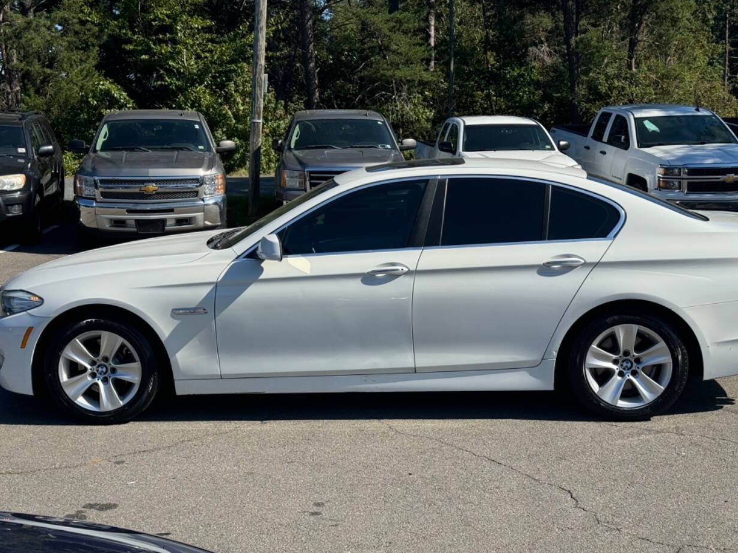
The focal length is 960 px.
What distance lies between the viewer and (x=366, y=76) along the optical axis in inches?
1317

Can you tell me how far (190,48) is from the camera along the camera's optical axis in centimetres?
2655

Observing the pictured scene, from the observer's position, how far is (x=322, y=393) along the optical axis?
6752mm

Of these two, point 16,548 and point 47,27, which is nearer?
point 16,548

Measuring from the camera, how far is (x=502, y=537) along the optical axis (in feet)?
14.6

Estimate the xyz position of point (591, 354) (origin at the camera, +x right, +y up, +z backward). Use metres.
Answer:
(1.38, -0.49, -5.97)

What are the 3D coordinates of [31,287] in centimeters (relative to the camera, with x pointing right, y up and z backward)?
(-214, -7, -607)

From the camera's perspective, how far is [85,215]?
12.7 meters

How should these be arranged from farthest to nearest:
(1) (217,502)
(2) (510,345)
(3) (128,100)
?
(3) (128,100) > (2) (510,345) > (1) (217,502)

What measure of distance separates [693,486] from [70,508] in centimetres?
321

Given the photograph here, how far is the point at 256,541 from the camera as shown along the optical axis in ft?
14.5

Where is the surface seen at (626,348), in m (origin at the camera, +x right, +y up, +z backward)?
(1.60, -0.45, -5.97)

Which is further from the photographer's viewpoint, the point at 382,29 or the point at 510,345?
the point at 382,29

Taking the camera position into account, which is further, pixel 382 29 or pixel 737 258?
pixel 382 29

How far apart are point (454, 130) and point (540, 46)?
71.3ft

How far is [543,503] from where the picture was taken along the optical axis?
4.83 m

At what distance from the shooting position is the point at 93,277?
6.01m

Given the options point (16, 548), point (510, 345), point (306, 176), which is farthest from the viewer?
point (306, 176)

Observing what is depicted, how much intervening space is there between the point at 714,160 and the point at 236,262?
988 centimetres

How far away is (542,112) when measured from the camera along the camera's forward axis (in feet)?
112

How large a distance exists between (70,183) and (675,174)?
15.4 metres

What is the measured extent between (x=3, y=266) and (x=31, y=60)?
20675mm

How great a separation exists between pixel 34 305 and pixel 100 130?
874 cm
